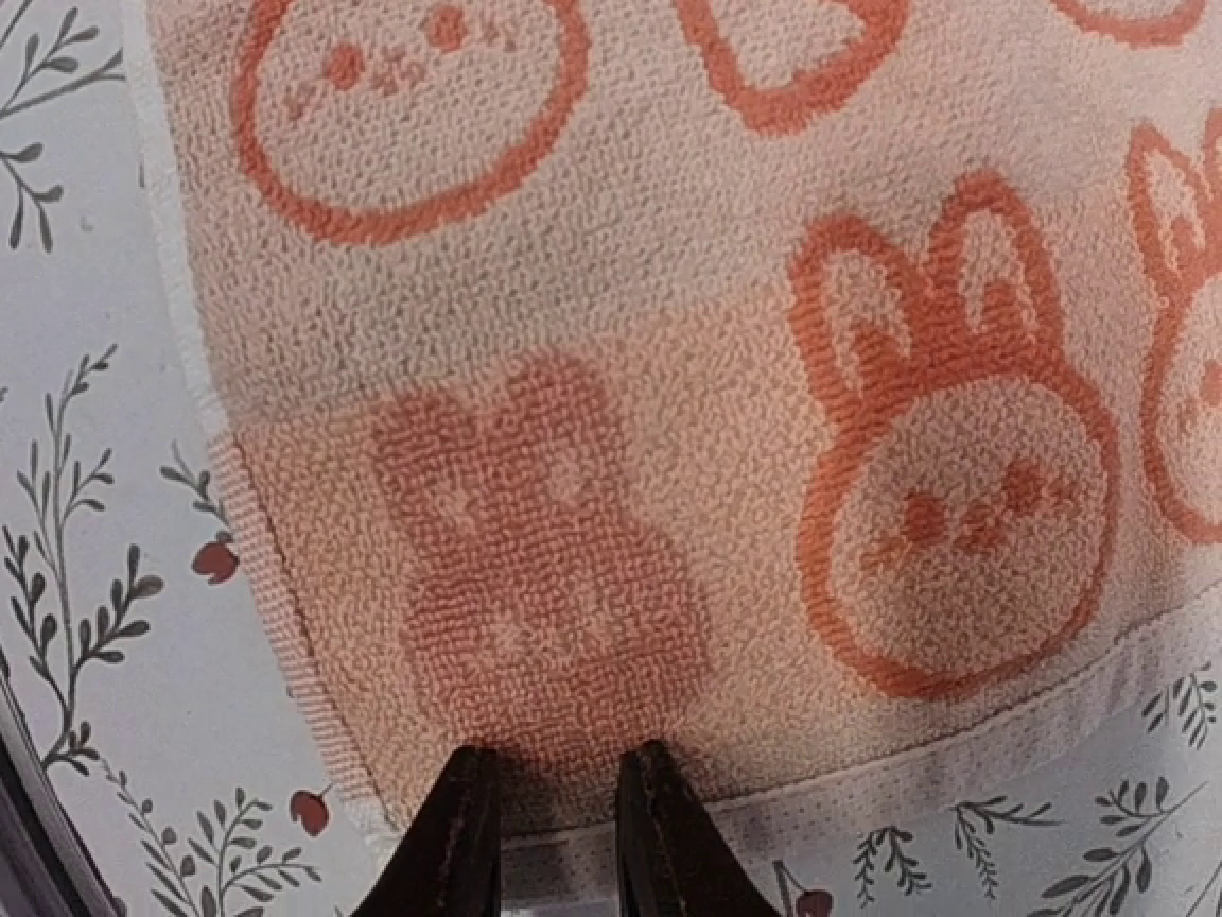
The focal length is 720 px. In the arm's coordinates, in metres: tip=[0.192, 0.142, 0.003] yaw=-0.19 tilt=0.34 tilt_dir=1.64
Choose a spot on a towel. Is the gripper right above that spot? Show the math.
Towel: at (696, 291)
Spot straight below the gripper: (556, 773)
Offset right in the picture ~ 0.018 m
Offset up in the picture ~ 0.066 m
Picture right, in the arm's axes = (cos(yaw), sin(yaw)) = (cos(-0.19), sin(-0.19)) = (0.982, -0.189)
Picture up, in the arm's axes = (-sin(yaw), cos(yaw)) = (0.189, 0.982)
Move = offset right * picture right + offset up * picture up = 0.018 * (0.982, -0.189) + 0.066 * (0.189, 0.982) = (0.030, 0.061) m
Goal = tip + move = (0.192, 0.142) + (0.030, 0.061) = (0.222, 0.203) m
Distance to move = sqrt(0.030**2 + 0.061**2) = 0.068 m
Lined up (within 0.02 m)? 0.068 >= 0.02, so no
